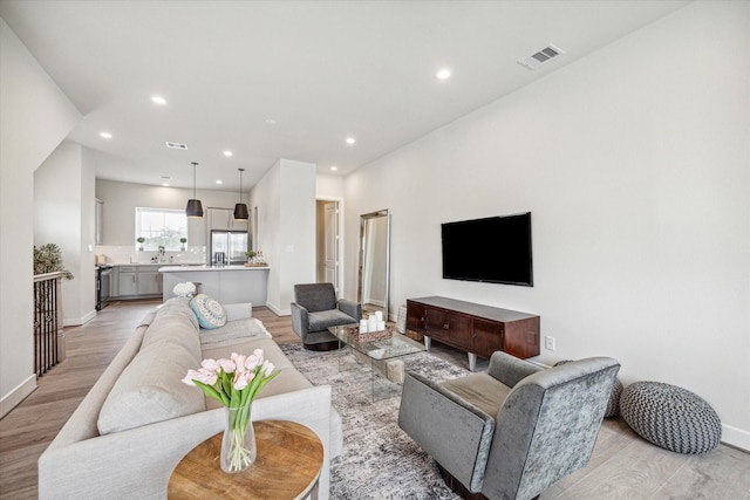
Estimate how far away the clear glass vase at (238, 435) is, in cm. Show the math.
Endpoints: (238, 407), (238, 472)
True size ≈ 21.6 cm
Size in pixels = 472 - 407 = 65 px
Focal length ≈ 310 px
Depth = focal length · true size / size in pixels = 310 · 21.6 / 65 = 103.0 cm
